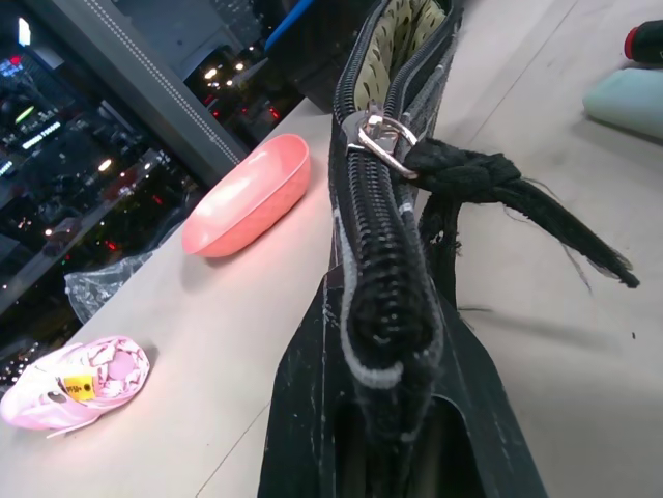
Operator: Tell me which of pixel (291, 148) and pixel (37, 400) is more distant from the lens.
Robot: Pixel (291, 148)
Operator: Tell me which of pixel (275, 429) and pixel (249, 171) is more distant from the lens.
Robot: Pixel (249, 171)
Operator: Tell me which of pixel (84, 480) and pixel (628, 372) is more distant from the lens.
Robot: Pixel (84, 480)
Operator: Estimate the distance between the camera and pixel (516, 178). In cm, please. A rough figure will do. Don't use digits.
Robot: Eight centimetres
Operator: What distance is there between pixel (291, 148) and pixel (275, 429) in cm? A rough figure will do. Don't use digits.
Robot: Thirty-nine centimetres
Operator: How far is pixel (628, 372) to pixel (516, 178) in cm? A rough figure will do. Don't use digits.
Robot: Eight centimetres
